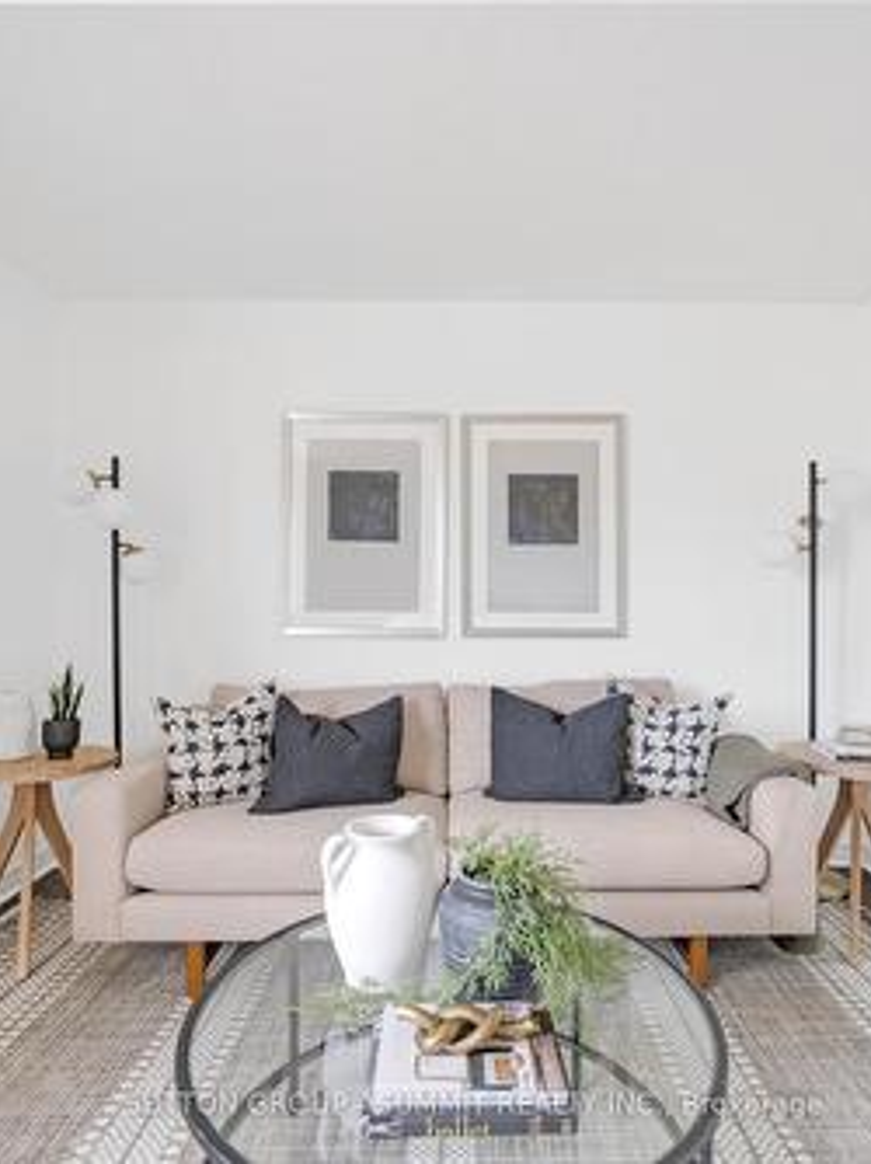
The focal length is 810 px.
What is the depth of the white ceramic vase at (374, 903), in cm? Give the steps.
Edge pixels: (380, 814), (380, 992)
True span ≈ 34.2 cm
Span in the image = 992 - 814 = 178 px
Depth = focal length × true span / span in the image = 810 × 34.2 / 178 = 155.6 cm
